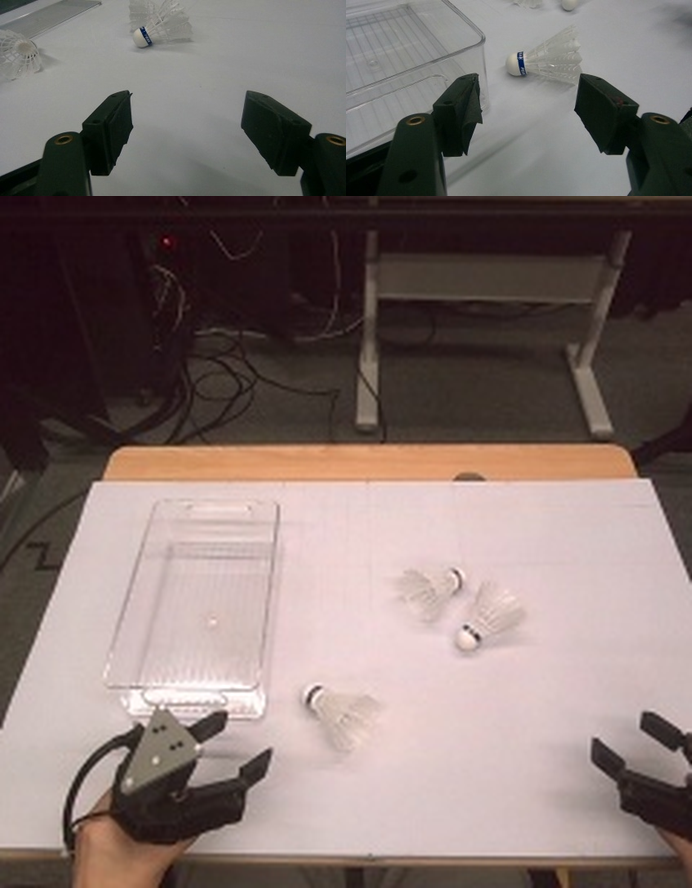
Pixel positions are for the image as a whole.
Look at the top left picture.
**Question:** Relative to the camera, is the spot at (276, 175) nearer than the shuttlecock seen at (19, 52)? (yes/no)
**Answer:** Yes.

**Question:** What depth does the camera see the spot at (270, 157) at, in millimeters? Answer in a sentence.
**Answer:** In this image, the depth of the spot at (270, 157) is roughly 77 millimeters.

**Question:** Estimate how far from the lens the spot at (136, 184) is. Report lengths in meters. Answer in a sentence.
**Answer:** The spot at (136, 184) has a depth from the camera of 0.121 meters.

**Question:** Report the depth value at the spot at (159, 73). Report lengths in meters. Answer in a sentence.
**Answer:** Looking through the camera, the spot at (159, 73) is about 0.208 meters away.

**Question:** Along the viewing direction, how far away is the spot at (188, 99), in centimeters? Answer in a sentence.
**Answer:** Relative to the camera, the spot at (188, 99) sits at a depth of 17.2 centimeters.

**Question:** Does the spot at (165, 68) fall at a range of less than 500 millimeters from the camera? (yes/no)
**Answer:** Yes.

